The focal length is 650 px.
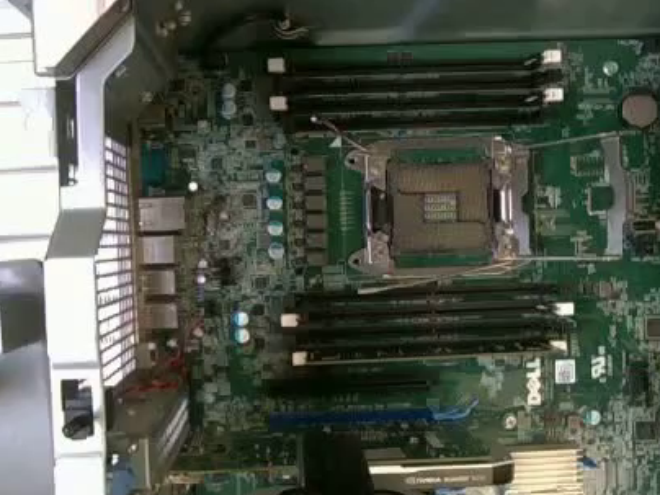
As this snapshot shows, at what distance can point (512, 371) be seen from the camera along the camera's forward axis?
370mm

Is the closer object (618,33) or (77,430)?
(77,430)

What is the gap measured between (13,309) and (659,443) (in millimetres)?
368

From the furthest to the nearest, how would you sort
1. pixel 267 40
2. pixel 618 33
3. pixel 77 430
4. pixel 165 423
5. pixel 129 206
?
pixel 618 33, pixel 267 40, pixel 129 206, pixel 165 423, pixel 77 430

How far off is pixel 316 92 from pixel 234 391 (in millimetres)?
172

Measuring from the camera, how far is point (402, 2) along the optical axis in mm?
302

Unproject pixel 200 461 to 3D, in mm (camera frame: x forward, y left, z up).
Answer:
(299, 62, -102)

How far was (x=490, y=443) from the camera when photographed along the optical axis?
1.042 ft

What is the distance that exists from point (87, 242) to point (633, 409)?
317mm

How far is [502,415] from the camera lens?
370mm

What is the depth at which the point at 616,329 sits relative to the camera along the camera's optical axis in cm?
37.4

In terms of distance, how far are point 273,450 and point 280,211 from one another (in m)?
0.128

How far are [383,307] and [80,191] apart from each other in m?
0.189

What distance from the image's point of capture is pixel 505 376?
370 millimetres

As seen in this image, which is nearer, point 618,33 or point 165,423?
point 165,423

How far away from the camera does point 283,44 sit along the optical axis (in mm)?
351

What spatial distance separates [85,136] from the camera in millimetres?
218

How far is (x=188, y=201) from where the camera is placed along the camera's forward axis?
347mm

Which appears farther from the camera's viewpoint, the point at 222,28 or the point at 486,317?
the point at 486,317

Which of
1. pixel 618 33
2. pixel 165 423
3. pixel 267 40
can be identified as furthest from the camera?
pixel 618 33

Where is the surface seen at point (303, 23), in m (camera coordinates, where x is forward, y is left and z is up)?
(0.332, 0.014, 0.115)

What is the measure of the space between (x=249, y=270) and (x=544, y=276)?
16.6cm

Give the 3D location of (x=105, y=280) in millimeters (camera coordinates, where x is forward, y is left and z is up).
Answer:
(220, 79, -11)
